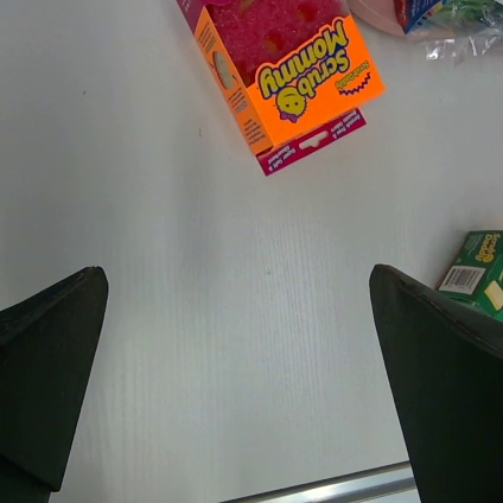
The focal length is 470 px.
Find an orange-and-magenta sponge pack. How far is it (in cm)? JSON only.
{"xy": [268, 17], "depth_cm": 32.2}
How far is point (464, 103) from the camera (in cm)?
41.4
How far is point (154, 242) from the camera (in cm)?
33.2
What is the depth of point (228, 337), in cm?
34.4
